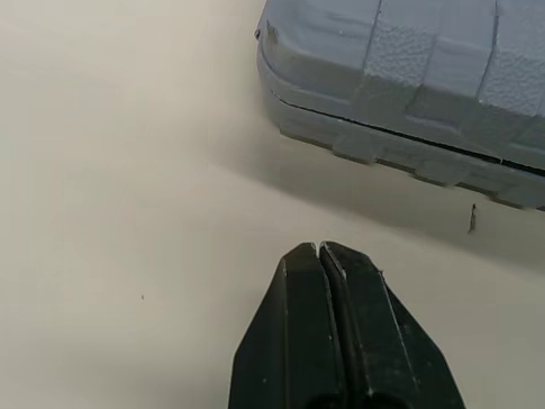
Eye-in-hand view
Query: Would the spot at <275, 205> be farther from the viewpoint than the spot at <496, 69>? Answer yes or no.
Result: Yes
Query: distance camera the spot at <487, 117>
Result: 9.4cm
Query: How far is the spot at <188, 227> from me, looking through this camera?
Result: 12.6cm
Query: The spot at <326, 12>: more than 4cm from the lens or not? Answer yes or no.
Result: Yes
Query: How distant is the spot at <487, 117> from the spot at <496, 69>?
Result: 1.0cm
